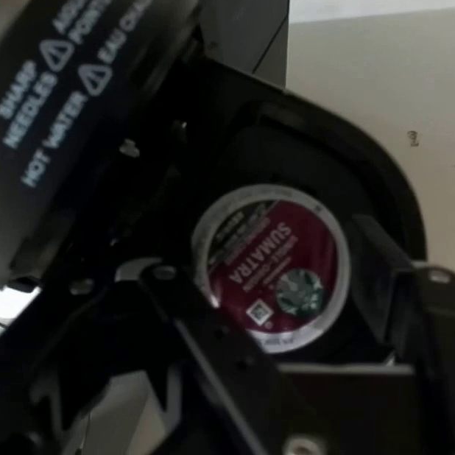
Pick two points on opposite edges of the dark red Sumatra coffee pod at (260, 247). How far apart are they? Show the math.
Physical size ≈ 4.7 cm
Opposite edges: (212, 205), (339, 316)
Size in the image = √((339 - 212)² + (316 - 205)²) = 169 px
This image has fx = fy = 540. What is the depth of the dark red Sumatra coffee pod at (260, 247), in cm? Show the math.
Depth = focal length × physical size / size in the image = 540 × 4.7 / 169 = 15.0 cm
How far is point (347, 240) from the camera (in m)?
0.163
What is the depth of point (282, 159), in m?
0.223
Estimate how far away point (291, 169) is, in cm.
22.2
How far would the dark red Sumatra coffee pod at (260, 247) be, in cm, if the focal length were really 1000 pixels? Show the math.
Depth = focal length × physical size / size in the image = 1000 × 4.7 / 169 = 27.8 cm
